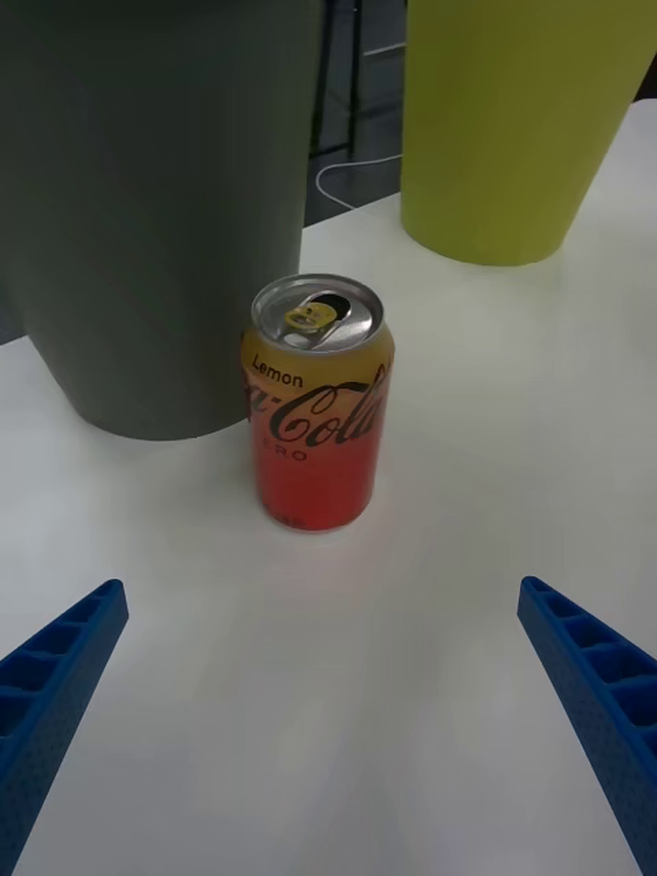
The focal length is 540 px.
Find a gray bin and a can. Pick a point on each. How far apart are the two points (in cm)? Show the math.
Gray bin: at (143, 193), depth: about 21.0 cm
Can: at (315, 370), depth: about 20.2 cm
Gap in the image plane: about 9.8 cm
Depth gap = 21.0 - 20.2 = 0.8 cm
Distance = sqrt(gap in the image plane^2 + depth gap^2) = sqrt(9.8^2 + 0.8^2) = 9.8 cm
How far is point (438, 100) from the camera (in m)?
0.391
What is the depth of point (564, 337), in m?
0.407
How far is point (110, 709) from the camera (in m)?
0.229
